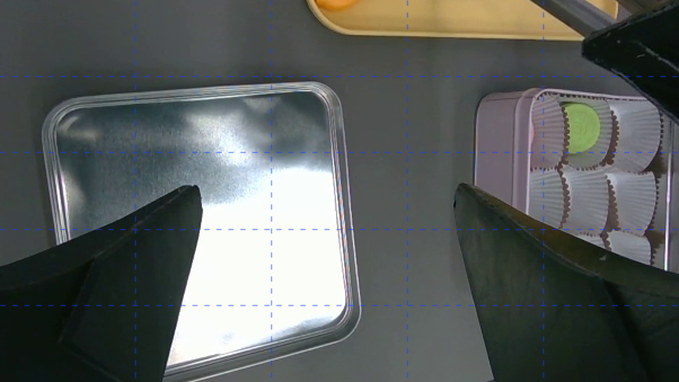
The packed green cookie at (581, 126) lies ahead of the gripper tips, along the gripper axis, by 16.7 centimetres.
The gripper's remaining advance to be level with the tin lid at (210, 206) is 7.1 centimetres.
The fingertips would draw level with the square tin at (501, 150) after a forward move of 13.3 centimetres.
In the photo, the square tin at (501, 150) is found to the right of the gripper.
